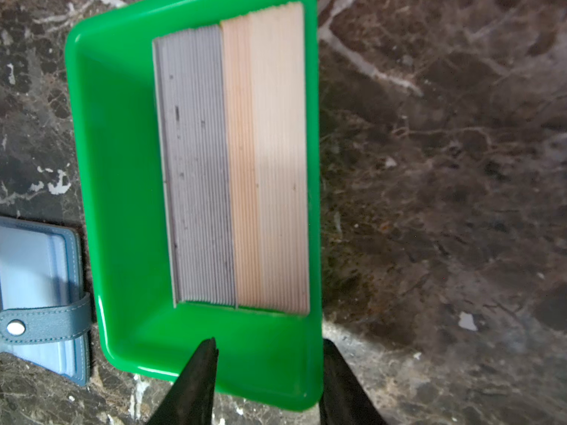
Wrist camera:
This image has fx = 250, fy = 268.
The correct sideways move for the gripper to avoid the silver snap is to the right.
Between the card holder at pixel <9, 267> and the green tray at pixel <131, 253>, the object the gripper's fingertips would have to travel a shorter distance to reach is the green tray.
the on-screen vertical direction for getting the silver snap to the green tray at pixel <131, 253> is up
